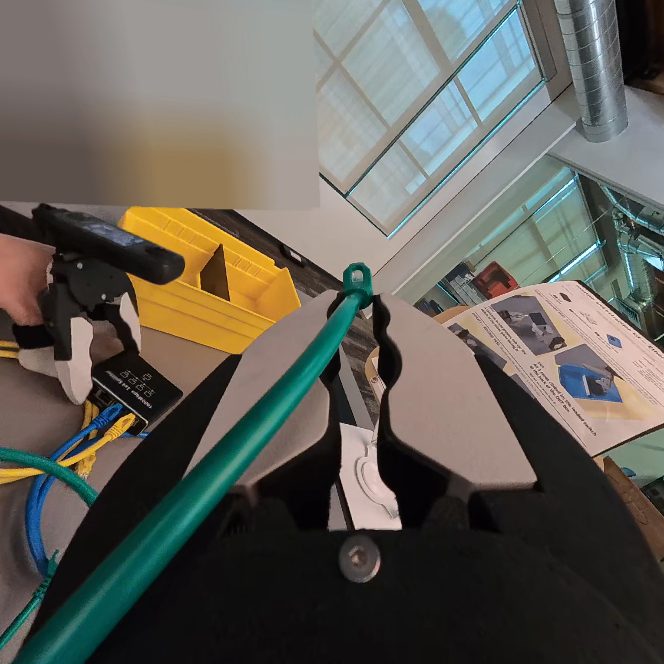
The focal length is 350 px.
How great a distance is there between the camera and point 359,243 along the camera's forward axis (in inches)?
142.92

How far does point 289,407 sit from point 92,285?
0.376 meters

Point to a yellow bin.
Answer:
[213, 286]

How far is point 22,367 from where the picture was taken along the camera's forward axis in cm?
37.9

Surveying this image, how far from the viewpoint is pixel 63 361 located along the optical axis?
0.354 metres

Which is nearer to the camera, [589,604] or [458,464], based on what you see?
[589,604]

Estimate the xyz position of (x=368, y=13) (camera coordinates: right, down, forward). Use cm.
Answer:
(27.4, -227.2, 235.9)

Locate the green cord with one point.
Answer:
[236, 439]

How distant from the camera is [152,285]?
1.532 ft

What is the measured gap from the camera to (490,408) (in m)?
0.077

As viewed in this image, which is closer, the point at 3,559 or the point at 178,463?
the point at 178,463

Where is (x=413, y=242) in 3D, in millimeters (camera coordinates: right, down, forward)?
(916, -991, 3713)

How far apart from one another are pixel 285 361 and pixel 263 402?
23mm

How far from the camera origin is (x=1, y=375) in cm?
36.3

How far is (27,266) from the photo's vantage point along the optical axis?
0.358 m

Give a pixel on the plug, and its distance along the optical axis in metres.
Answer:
[356, 276], 0.131 metres

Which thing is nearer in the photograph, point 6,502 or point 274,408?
point 274,408

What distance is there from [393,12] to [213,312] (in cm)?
302.0

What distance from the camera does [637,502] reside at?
1964 millimetres

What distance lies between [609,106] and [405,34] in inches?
66.42
